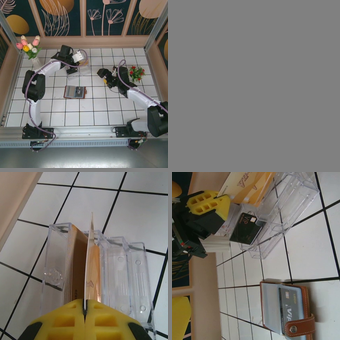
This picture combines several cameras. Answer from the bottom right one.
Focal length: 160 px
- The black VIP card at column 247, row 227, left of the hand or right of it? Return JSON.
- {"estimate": "left"}
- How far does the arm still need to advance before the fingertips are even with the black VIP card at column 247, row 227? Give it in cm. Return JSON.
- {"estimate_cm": 23.8}
